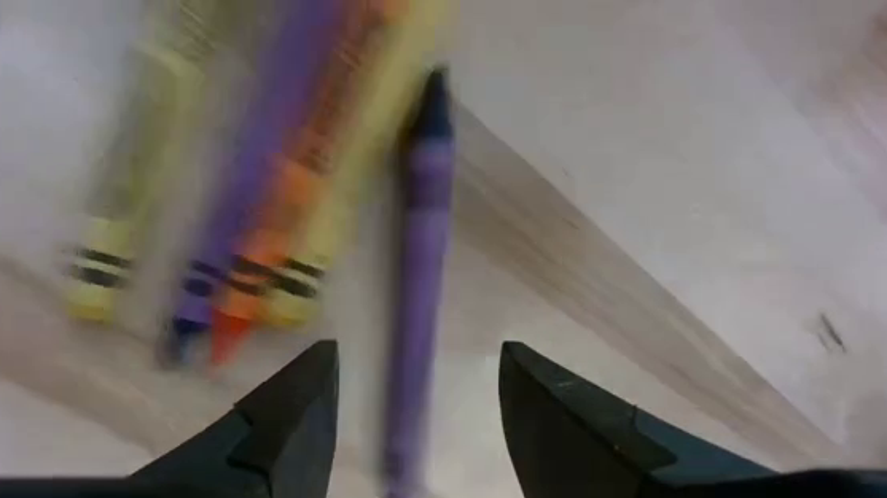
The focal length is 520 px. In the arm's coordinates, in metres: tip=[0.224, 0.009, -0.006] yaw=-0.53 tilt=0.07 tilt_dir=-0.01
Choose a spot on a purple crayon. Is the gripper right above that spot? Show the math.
Purple crayon: at (427, 166)
Going straight down, the gripper lands at: (428, 359)
Offset right in the image ≈ -0.001 m
Offset up in the image ≈ 0.042 m
Image right, in the arm's axes = (cos(yaw), sin(yaw)) = (cos(-0.53), sin(-0.53)) = (0.863, -0.506)
Image up, in the arm's axes = (-sin(yaw), cos(yaw)) = (0.506, 0.863)
Move = offset right · image right + offset up · image up = -0.001 · (0.863, -0.506) + 0.042 · (0.506, 0.863) = (0.020, 0.037) m
Goal = tip + move = (0.224, 0.009) + (0.020, 0.037) = (0.244, 0.046) m
Length of the move = √(0.020² + 0.037²) = 0.042 m
Lined up (within 0.02 m)? 0.042 ≥ 0.02, so no
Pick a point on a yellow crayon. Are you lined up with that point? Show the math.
Yellow crayon: at (172, 54)
Going straight down, the gripper lands at: (428, 359)
Offset right in the image ≈ -0.047 m
Offset up in the image ≈ 0.062 m
Image right, in the arm's axes = (cos(yaw), sin(yaw)) = (cos(-0.53), sin(-0.53)) = (0.863, -0.506)
Image up, in the arm's axes = (-sin(yaw), cos(yaw)) = (0.506, 0.863)
Move = offset right · image right + offset up · image up = -0.047 · (0.863, -0.506) + 0.062 · (0.506, 0.863) = (-0.009, 0.077) m
Goal = tip + move = (0.224, 0.009) + (-0.009, 0.077) = (0.215, 0.086) m
Length of the move = √((-0.009)² + 0.077²) = 0.078 m
Lined up (within 0.02 m)? 0.078 ≥ 0.02, so no
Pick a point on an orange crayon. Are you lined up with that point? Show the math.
Orange crayon: at (304, 166)
Going straight down, the gripper lands at: (428, 359)
Offset right in the image ≈ -0.024 m
Offset up in the image ≈ 0.043 m
Image right, in the arm's axes = (cos(yaw), sin(yaw)) = (cos(-0.53), sin(-0.53)) = (0.863, -0.506)
Image up, in the arm's axes = (-sin(yaw), cos(yaw)) = (0.506, 0.863)
Move = offset right · image right + offset up · image up = -0.024 · (0.863, -0.506) + 0.043 · (0.506, 0.863) = (0.001, 0.049) m
Goal = tip + move = (0.224, 0.009) + (0.001, 0.049) = (0.225, 0.058) m
Length of the move = √(0.001² + 0.049²) = 0.049 m
Lined up (within 0.02 m)? 0.049 ≥ 0.02, so no
